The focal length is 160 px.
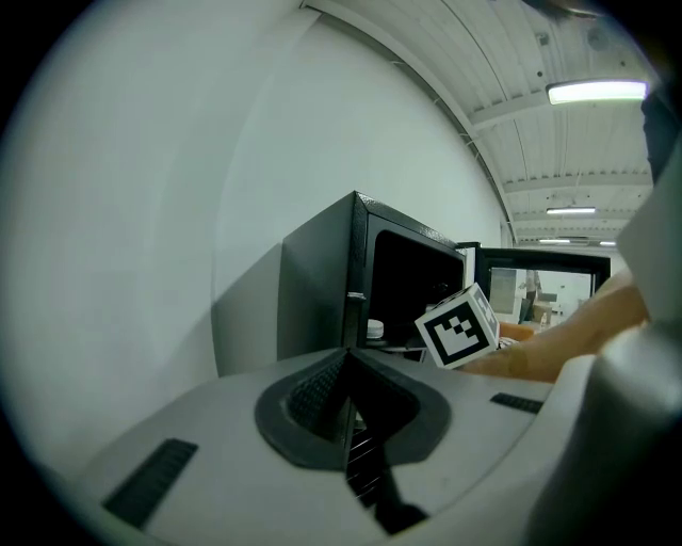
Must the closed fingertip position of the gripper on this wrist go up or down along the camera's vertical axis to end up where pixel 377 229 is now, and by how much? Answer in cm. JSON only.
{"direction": "up", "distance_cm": 9.9}

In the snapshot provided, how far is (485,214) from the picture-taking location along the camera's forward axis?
176.2cm

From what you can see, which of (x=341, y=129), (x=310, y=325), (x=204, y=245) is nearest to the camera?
(x=310, y=325)

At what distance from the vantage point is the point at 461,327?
0.479ft

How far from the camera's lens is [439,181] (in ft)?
3.171

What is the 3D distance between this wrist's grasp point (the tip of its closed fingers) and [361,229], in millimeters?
112

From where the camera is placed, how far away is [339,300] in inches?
6.55

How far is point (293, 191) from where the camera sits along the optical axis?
465 mm

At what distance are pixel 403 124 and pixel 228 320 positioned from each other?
1295mm

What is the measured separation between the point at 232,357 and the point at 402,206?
0.909 metres

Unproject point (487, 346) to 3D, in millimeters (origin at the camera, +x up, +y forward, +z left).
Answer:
(-82, 129, -152)

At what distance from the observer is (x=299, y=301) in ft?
0.903

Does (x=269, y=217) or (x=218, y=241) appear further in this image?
(x=269, y=217)

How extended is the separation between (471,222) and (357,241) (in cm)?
181.4

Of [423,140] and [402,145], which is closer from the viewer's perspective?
[402,145]

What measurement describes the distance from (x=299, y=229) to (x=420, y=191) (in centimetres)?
82.6

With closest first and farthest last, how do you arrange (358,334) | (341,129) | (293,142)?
(358,334), (293,142), (341,129)

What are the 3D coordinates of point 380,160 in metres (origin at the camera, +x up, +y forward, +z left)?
(0.509, 0.658, -0.169)

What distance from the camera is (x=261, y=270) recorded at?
429 millimetres

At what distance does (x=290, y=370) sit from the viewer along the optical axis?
0.234 feet

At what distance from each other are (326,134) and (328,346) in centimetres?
69.1

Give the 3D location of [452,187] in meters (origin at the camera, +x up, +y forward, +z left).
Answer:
(0.679, 1.096, -0.885)

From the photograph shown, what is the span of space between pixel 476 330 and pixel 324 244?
205 mm

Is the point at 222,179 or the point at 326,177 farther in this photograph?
the point at 326,177

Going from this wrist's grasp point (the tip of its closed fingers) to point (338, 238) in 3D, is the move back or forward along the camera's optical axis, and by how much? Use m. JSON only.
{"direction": "forward", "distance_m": 0.069}

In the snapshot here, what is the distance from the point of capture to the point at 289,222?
1.528ft

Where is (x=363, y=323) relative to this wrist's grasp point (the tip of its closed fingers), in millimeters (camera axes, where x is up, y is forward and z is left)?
(-5, 60, -13)
